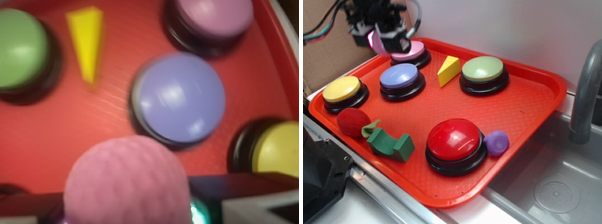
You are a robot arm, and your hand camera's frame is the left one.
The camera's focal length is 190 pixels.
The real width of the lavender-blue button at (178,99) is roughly 7.3 cm.
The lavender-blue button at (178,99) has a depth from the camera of 14.5 cm.
